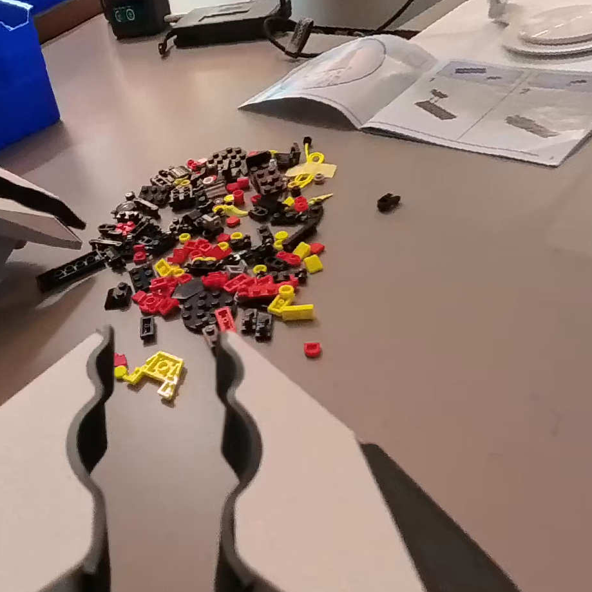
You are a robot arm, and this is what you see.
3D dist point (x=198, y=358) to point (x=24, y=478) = 7.9 inches.
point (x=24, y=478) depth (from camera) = 2.9 inches.
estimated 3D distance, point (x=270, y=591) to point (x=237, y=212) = 12.7 inches.
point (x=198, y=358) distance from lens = 10.7 inches.
